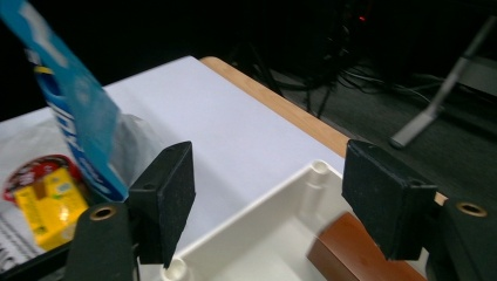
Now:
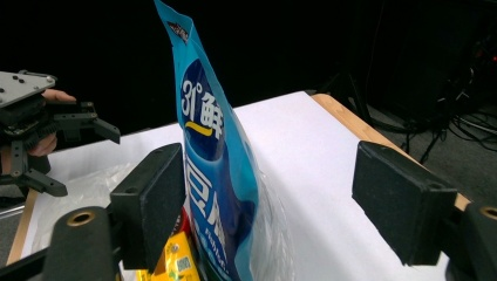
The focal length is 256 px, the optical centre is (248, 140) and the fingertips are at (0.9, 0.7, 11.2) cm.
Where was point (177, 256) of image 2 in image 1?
[57, 184]
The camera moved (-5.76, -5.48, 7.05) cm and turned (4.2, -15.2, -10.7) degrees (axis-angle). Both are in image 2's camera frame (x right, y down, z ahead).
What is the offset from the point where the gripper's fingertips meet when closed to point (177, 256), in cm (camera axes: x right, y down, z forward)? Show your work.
In image 1: (57, 184)
Lens distortion: small
With the camera's turn undone = (57, 184) rotated by (-4.2, 15.2, 10.7) degrees = (140, 170)
Disparity in y = 170 - 256 = -86 px
Pixels from centre = 170 - 140 = 30 px
Depth = (focal length * move down - pixels from centre * move ahead) / disparity = (256 * (-5.48) - 30 * 7.05) / (-86) = (-1402.88 - 211.5) / (-86) = -1614.38 / (-86) = 18.8 cm
Right of the camera = (x - centre x) * depth / focal length = (177 - 248) * 18.8 / 256 = -5.2 cm
Down from the camera = (y - centre y) * depth / focal length = (256 - 140) * 18.8 / 256 = 8.5 cm
From the fingertips = (right, down, depth) - fingertips = (-5.2, 8.5, 18.8) - (0.9, 0.7, 11.2) = (-6.1, 7.8, 7.6) cm
Between the fingers? no
